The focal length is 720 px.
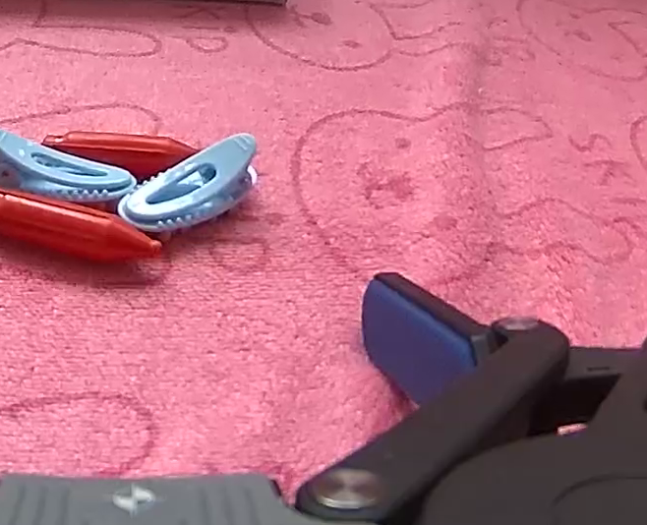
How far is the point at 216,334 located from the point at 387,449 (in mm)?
94

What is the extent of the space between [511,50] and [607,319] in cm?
14.8

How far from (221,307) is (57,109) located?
9.1cm

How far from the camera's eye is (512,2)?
33.4cm

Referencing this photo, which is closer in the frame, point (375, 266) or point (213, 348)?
point (213, 348)

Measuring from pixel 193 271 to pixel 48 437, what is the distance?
56 millimetres

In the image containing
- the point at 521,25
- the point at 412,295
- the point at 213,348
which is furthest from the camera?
the point at 521,25

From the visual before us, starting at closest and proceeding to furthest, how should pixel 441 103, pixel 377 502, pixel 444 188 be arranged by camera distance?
pixel 377 502
pixel 444 188
pixel 441 103

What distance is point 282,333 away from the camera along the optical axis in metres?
0.164

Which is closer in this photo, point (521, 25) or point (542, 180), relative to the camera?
point (542, 180)

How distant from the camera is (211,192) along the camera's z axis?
0.177 meters

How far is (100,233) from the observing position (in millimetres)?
162

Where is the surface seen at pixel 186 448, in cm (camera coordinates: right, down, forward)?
(-2.5, 3.7, 13.8)

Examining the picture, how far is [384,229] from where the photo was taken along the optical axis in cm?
19.6

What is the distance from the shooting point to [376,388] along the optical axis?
157 mm

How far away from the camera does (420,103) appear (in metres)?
0.245

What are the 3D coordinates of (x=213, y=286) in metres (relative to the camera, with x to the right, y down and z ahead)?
(-0.025, 0.006, 0.170)

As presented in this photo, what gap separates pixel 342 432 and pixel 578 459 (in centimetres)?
8.4

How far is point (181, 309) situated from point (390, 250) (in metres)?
0.057

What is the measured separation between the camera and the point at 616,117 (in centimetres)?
26.5

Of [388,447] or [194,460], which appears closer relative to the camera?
[388,447]

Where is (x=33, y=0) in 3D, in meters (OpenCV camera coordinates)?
(-0.112, -0.102, 0.257)

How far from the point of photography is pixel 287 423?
148 millimetres
